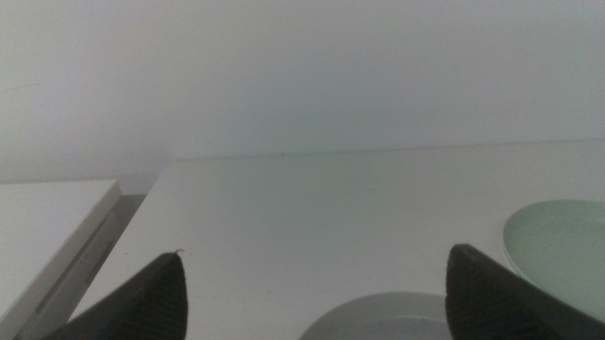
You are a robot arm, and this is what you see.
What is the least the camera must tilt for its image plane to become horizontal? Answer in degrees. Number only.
64
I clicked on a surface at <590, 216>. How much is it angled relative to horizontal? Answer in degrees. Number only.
27
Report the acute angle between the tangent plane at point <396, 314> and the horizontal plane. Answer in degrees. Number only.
7
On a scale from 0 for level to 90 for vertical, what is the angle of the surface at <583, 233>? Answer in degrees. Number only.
2
